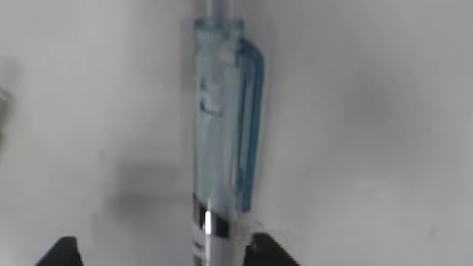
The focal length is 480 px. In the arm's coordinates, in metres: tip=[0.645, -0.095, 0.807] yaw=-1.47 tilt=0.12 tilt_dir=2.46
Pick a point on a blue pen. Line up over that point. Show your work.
Blue pen: at (214, 216)
Where the gripper would land: (163, 219)
Offset right in the picture ~ 0.013 m
Offset up in the picture ~ 0.009 m
Picture right, in the arm's axes = (cos(yaw), sin(yaw)) = (cos(-1.47), sin(-1.47)) = (0.101, -0.995)
Picture up, in the arm's axes = (-sin(yaw), cos(yaw)) = (0.995, 0.101)
Move = offset right * picture right + offset up * picture up = 0.013 * (0.101, -0.995) + 0.009 * (0.995, 0.101) = (0.010, -0.012) m
Target = tip + move = (0.645, -0.095) + (0.010, -0.012) = (0.655, -0.107) m
Distance to move = sqrt(0.010**2 + (-0.012)**2) = 0.016 m
Lined up already (within 0.02 m)? 0.016 < 0.02, so yes
